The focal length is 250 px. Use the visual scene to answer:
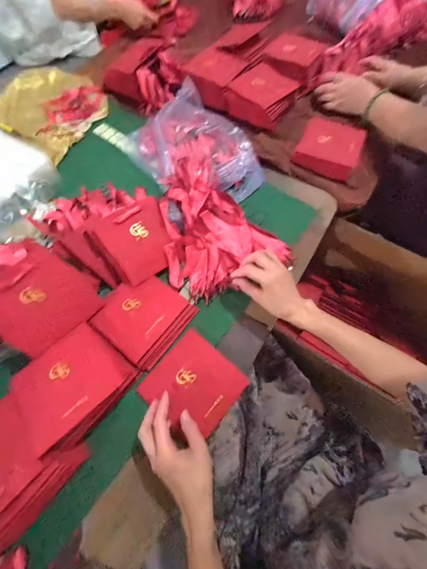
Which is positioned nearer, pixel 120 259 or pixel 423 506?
pixel 423 506

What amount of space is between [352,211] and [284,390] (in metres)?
0.454

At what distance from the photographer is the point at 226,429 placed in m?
0.458

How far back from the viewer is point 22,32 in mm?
1605

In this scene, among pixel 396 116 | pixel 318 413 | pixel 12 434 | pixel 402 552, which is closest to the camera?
pixel 402 552

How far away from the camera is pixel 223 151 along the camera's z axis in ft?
1.885

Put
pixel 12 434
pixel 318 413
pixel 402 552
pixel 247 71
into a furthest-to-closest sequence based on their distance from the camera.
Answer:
pixel 247 71
pixel 318 413
pixel 12 434
pixel 402 552

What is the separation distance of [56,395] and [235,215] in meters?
0.438

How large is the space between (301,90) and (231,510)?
0.990 m

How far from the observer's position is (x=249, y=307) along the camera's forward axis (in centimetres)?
48.0

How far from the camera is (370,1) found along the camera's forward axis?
2.528 ft

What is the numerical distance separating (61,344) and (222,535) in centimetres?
41.3

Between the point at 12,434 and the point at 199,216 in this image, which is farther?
the point at 199,216

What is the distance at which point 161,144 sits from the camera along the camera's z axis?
610 mm

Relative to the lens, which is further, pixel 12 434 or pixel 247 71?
pixel 247 71

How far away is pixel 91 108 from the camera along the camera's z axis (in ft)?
2.367

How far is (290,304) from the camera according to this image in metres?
0.419

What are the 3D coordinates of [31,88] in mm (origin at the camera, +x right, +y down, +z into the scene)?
(-535, -577, 733)

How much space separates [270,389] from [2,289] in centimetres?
51.1

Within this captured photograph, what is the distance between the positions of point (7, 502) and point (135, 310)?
297mm

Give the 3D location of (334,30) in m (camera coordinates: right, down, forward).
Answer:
(0.419, -0.883, 0.866)

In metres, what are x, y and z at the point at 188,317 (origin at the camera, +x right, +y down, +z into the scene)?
(-0.047, 0.061, 0.466)

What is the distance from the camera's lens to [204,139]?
0.584 m
